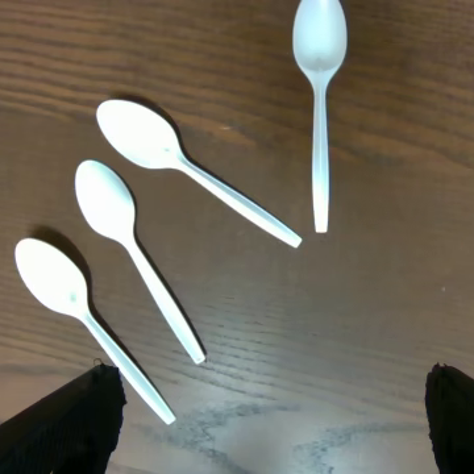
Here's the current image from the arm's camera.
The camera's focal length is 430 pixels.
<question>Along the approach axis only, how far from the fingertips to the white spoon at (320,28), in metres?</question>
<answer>0.254 metres</answer>
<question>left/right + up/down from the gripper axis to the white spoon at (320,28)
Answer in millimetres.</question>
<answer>Right: 35 millimetres, up: 73 millimetres</answer>
